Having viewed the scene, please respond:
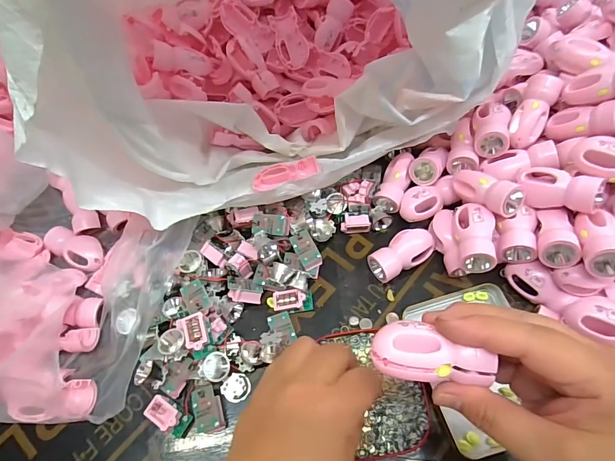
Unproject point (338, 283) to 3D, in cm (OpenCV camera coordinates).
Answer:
(3.0, 5.2, 37.5)

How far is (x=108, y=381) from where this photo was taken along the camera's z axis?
334 mm

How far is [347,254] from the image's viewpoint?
0.39 metres

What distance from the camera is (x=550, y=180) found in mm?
328

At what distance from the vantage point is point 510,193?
1.089 feet

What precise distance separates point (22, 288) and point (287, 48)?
35.5 cm

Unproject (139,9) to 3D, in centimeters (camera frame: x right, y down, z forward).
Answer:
(-17.3, -22.7, 39.7)

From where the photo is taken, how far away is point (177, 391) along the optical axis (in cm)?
32.7

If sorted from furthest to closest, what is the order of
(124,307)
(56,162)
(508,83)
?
(508,83), (124,307), (56,162)

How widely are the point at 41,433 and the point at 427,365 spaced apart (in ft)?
1.07

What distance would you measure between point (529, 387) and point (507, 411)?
0.132 ft

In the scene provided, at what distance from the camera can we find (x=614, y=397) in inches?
6.83

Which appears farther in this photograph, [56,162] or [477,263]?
[477,263]

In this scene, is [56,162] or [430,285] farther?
[430,285]

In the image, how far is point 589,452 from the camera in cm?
17.5

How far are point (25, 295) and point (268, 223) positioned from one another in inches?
8.79

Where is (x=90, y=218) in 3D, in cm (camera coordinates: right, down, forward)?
(-23.0, -1.3, 40.3)

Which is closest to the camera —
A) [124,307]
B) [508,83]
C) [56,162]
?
[56,162]

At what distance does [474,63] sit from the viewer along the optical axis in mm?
279

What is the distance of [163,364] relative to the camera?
323 mm

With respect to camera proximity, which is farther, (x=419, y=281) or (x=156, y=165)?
(x=419, y=281)

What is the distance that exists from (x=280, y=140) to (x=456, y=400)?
0.28 m

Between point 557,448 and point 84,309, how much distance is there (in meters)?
0.38
